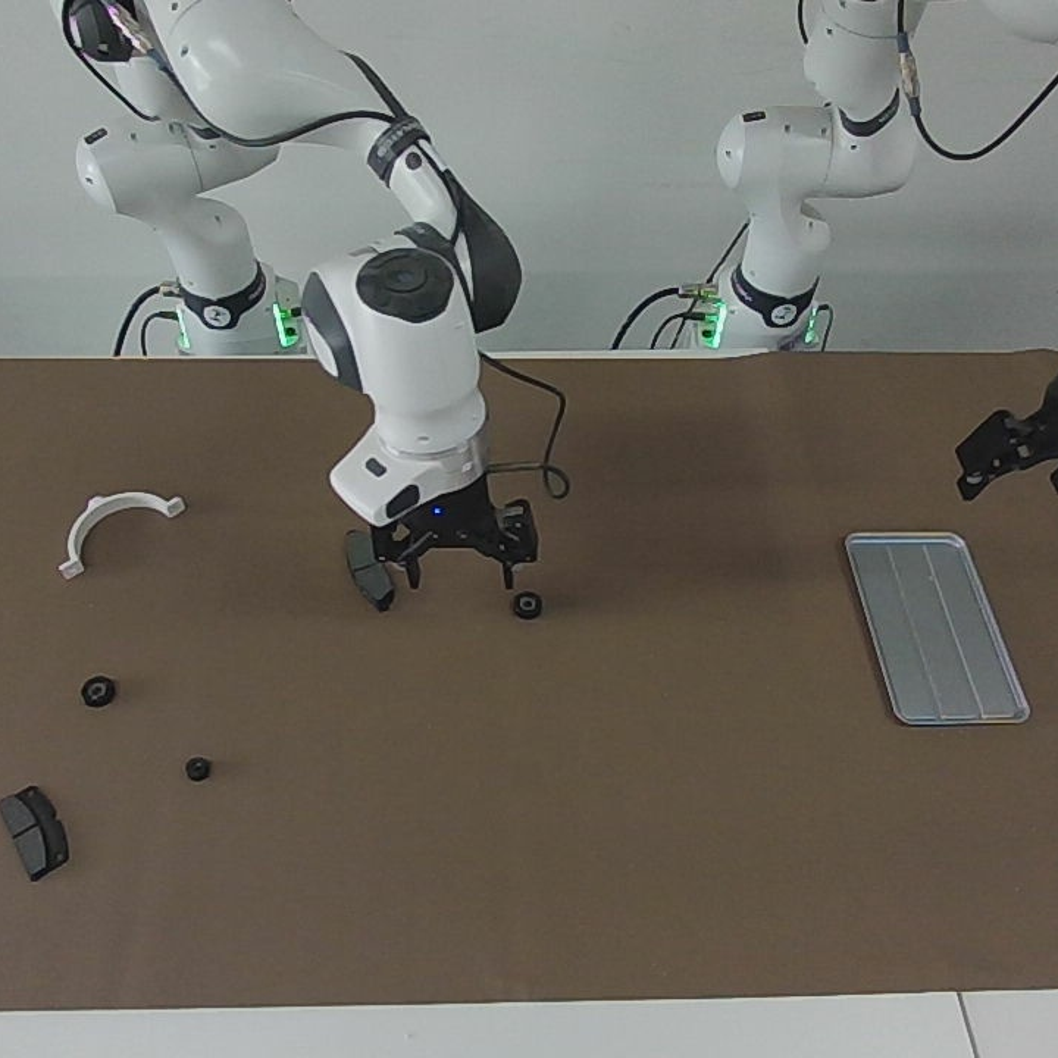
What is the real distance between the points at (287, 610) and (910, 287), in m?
1.640
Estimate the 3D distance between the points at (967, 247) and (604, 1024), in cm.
177.5
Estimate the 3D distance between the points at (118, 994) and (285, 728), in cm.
26.7
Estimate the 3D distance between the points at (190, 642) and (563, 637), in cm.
40.5
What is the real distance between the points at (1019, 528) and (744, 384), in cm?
37.9
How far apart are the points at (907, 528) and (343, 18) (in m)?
1.194
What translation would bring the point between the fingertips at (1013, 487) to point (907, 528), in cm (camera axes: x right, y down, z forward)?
2.5, 3.6, 27.1
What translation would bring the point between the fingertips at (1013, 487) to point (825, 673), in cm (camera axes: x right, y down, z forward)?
-11.1, 19.2, 16.1
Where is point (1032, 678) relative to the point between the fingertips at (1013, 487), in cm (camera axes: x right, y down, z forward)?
11.1, 19.7, 16.2
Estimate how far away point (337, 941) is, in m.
0.804
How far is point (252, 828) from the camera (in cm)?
86.0
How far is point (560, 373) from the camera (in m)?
1.236
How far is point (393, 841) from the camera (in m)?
0.856
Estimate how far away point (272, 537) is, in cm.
106.0
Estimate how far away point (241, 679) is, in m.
0.950
